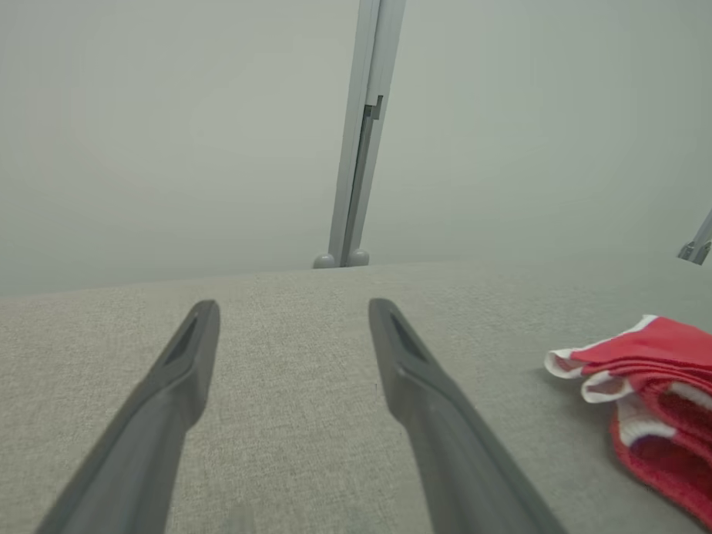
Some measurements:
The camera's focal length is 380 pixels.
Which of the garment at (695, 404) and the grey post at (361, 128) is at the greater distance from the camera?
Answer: grey post
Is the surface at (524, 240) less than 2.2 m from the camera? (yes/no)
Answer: Yes.
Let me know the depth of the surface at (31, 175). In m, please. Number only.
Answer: 0.443
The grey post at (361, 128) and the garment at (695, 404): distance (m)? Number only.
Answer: 0.530
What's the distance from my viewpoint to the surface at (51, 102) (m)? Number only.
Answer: 0.421
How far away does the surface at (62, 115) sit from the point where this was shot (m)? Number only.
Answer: 0.431
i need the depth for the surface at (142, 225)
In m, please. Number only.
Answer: 0.532
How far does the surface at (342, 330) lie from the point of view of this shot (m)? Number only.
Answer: 0.274
